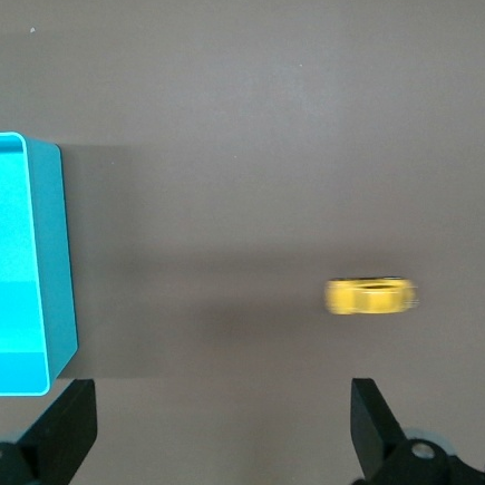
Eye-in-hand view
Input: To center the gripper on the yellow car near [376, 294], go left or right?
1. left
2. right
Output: 2
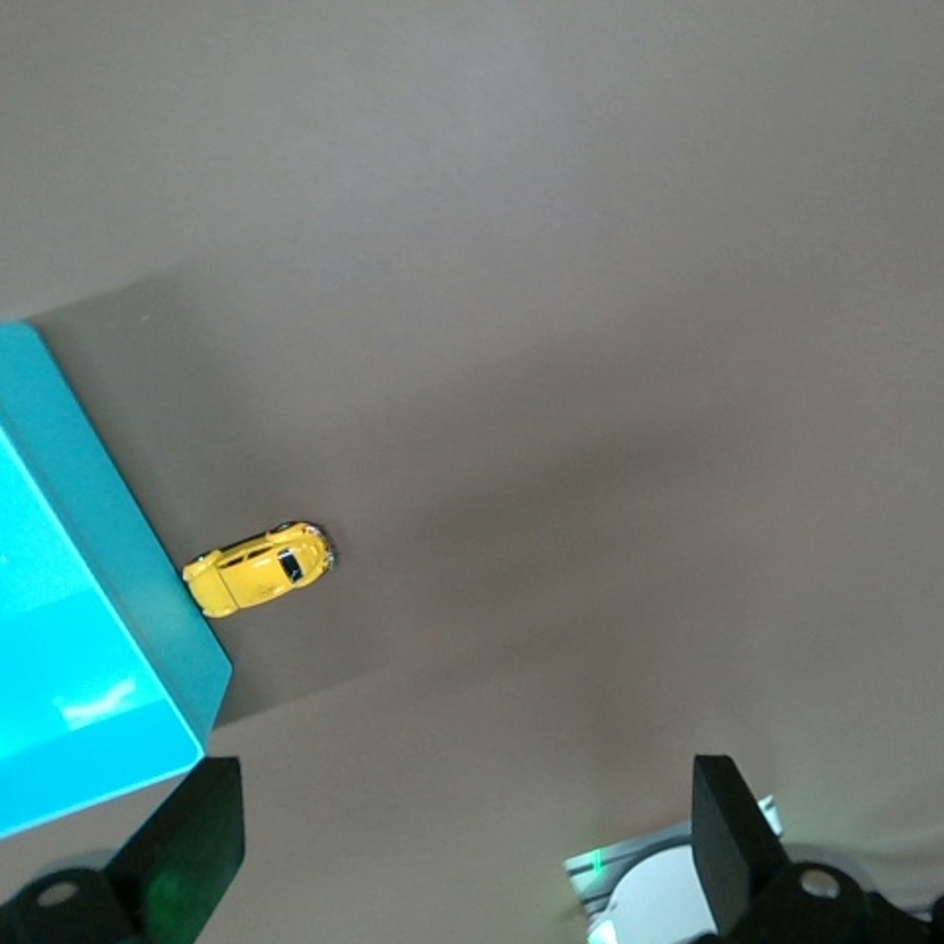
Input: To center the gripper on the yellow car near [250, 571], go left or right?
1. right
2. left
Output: 2
